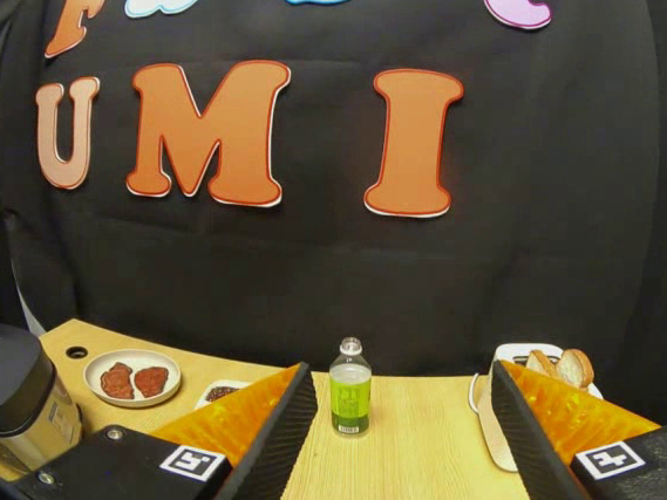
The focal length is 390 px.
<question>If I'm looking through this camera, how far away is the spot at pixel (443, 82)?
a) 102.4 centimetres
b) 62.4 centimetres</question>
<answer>b</answer>
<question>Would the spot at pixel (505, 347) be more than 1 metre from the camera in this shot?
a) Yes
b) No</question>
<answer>b</answer>
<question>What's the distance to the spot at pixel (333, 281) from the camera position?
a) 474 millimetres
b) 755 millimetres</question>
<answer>b</answer>
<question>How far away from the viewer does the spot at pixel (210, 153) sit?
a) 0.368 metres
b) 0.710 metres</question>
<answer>b</answer>
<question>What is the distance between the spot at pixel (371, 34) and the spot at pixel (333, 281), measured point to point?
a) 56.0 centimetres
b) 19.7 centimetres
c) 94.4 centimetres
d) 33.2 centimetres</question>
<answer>a</answer>
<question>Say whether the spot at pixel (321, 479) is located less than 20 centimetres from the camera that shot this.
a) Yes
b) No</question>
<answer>b</answer>
